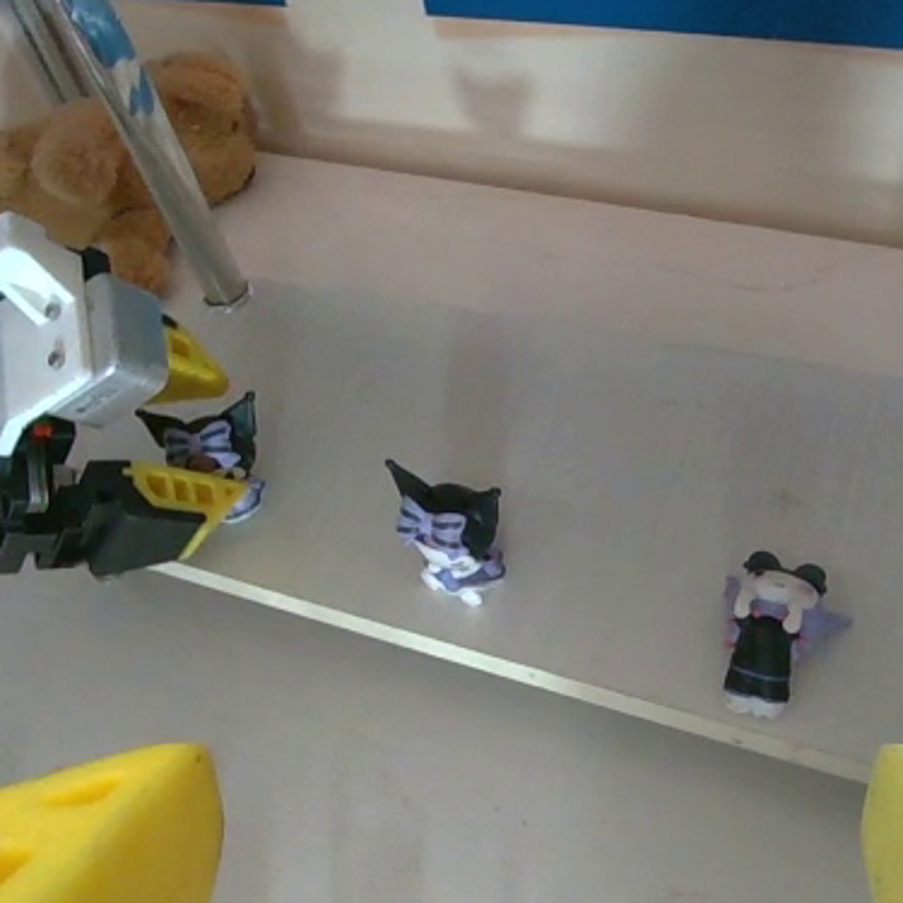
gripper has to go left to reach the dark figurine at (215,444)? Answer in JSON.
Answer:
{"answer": true}
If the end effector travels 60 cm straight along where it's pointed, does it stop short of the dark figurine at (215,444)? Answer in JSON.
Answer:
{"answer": false}
